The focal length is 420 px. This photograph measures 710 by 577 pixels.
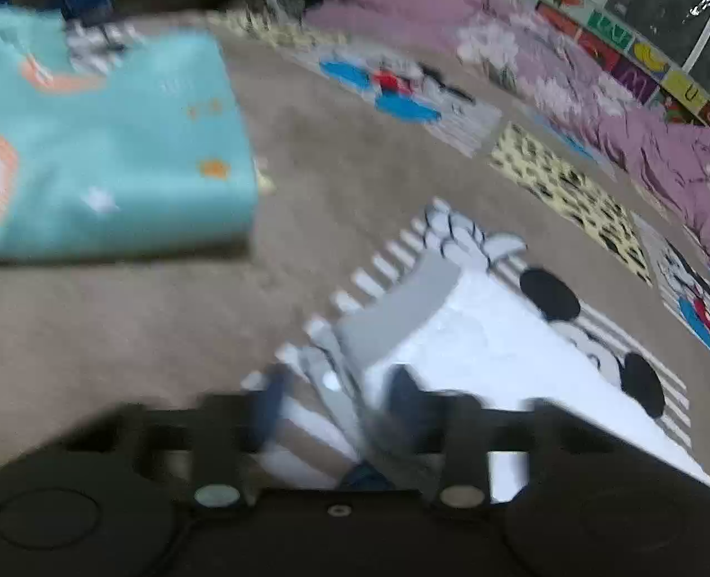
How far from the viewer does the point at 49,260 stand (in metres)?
0.148

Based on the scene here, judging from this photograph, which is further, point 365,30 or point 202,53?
point 365,30

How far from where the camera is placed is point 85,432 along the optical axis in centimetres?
7.2

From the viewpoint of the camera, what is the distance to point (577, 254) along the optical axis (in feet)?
1.239

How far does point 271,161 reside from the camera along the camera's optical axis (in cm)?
27.3

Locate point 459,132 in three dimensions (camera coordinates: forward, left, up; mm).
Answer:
(491, -134, 198)

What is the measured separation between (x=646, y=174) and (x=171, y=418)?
1226 mm

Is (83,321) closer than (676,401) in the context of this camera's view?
Yes

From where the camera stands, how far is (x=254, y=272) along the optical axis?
0.199 m

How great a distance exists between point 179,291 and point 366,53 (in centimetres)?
61.7

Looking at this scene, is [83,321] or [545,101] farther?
[545,101]

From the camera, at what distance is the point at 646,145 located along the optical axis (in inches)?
35.93

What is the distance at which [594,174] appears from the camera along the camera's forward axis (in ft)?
2.278

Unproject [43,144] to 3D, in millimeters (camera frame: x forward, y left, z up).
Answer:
(141, 141, 65)

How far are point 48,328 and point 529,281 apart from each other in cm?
30.8

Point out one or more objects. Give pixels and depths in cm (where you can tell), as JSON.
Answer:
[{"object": "folded teal shirt", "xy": [64, 141], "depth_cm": 14.7}, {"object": "white garment", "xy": [495, 348]}]

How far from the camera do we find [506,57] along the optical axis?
0.930 m

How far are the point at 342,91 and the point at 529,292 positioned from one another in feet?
1.013
